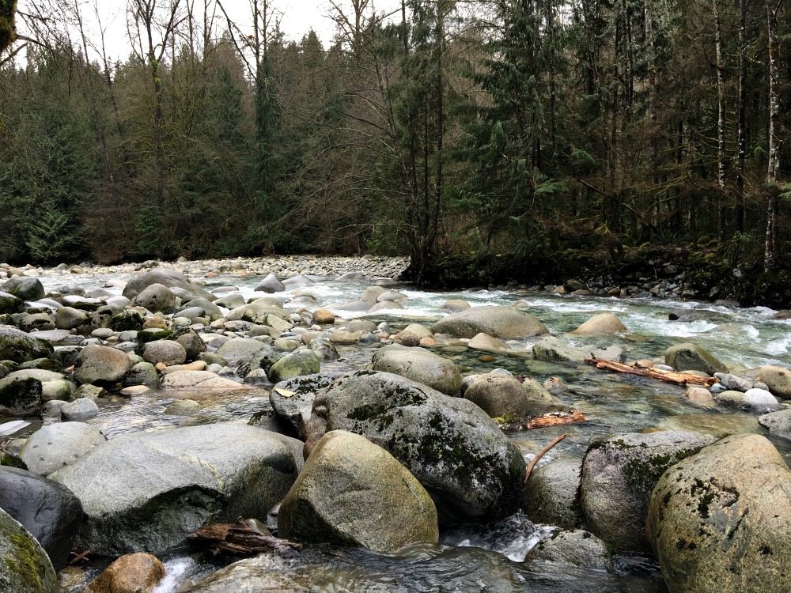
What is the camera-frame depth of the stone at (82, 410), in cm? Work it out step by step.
Edge pixels: (60, 413), (97, 406)
Real size across the line of sight ≈ 33.5 cm
Apparent size = √((97 − 60)² + (413 − 406)²) = 38 px
Focal length ≈ 580 px
Distance = focal length × real size / apparent size = 580 × 33.5 / 38 = 511.3 cm
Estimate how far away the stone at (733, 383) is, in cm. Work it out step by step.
Edge pixels: (714, 377), (752, 383)
Real size across the line of sight ≈ 37.0 cm
Apparent size = √((752 − 714)² + (383 − 377)²) = 38 px
Distance = focal length × real size / apparent size = 580 × 37.0 / 38 = 564.7 cm
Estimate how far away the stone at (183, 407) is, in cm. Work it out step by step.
Edge pixels: (165, 408), (202, 407)
Real size across the line of sight ≈ 33.1 cm
Apparent size = √((202 − 165)² + (408 − 407)²) = 37 px
Distance = focal length × real size / apparent size = 580 × 33.1 / 37 = 518.9 cm
